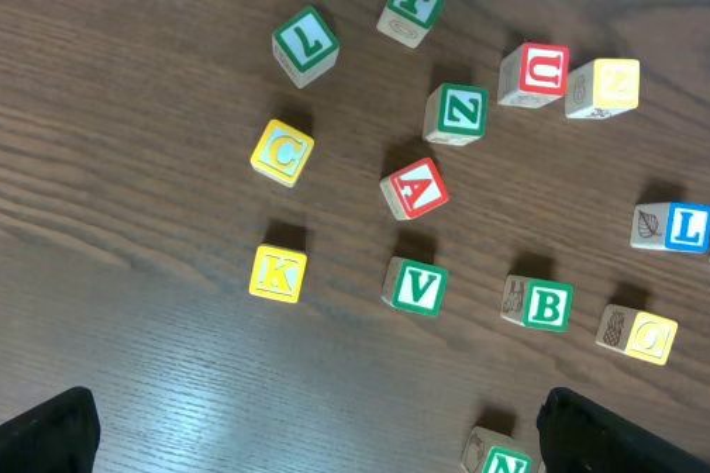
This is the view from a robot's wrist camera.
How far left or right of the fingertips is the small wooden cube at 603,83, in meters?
0.180 m right.
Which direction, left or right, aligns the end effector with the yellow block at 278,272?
Left.
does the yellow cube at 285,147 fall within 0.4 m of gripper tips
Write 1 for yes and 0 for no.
1
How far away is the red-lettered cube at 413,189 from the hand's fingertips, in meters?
About 0.205 m.
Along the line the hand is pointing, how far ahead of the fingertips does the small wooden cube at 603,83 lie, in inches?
About 9.0 in.
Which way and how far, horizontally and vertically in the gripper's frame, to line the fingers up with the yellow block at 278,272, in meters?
0.022 m left, then 0.059 m down.
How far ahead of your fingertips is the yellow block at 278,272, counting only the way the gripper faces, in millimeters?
About 171 mm.
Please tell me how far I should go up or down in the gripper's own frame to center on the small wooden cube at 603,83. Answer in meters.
0.043 m up.
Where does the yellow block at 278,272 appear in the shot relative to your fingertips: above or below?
Above.
